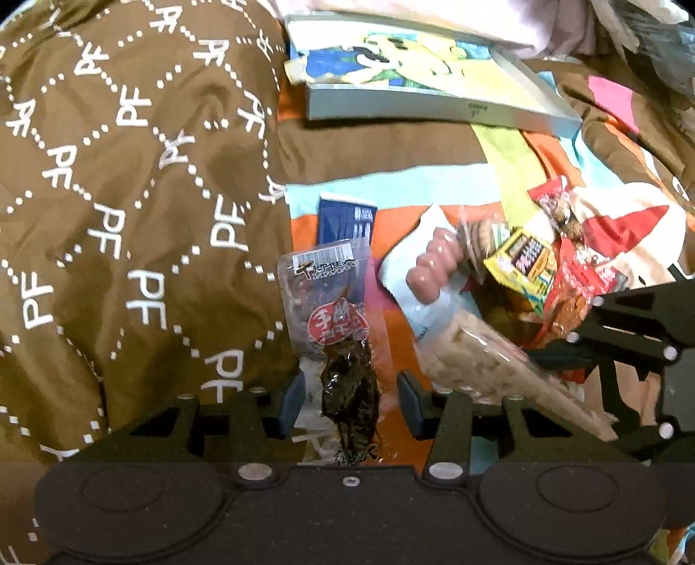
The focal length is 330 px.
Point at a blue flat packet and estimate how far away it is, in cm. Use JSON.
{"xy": [345, 217], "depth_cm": 23.7}
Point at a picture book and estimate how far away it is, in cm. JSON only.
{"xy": [417, 74], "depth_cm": 32.1}
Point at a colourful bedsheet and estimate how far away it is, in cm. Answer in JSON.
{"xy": [391, 152], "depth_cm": 27.9}
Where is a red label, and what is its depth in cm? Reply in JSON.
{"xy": [337, 323], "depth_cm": 16.3}
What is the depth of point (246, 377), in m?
0.162
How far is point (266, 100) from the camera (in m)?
0.234
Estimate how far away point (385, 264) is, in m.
0.230
